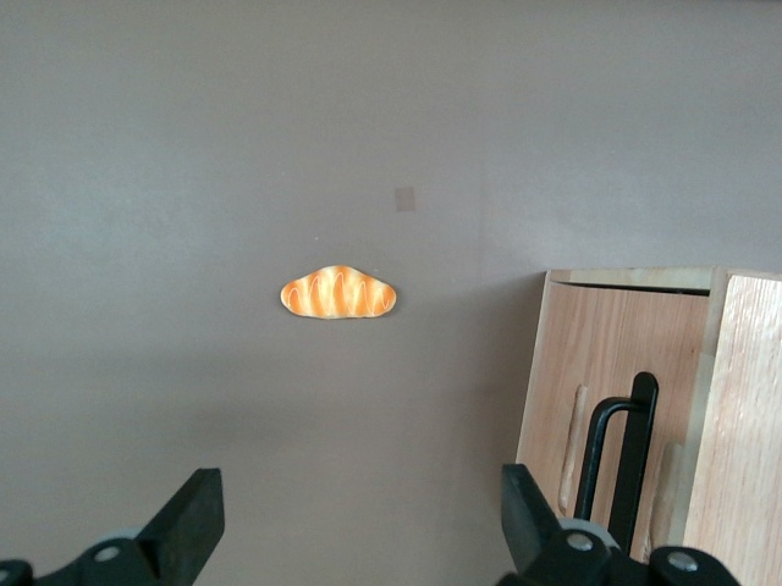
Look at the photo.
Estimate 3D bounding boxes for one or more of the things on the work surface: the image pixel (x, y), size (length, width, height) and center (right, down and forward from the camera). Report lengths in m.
1. toy croissant bread: [336, 291]; [0.132, 0.057, 0.037]; [-0.061, -0.002, 0.566] m

